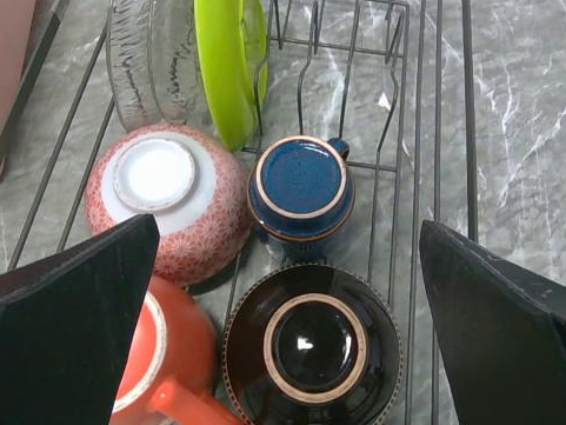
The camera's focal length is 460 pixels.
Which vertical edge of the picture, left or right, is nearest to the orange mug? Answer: left
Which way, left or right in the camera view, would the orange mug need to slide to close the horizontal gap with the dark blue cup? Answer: right
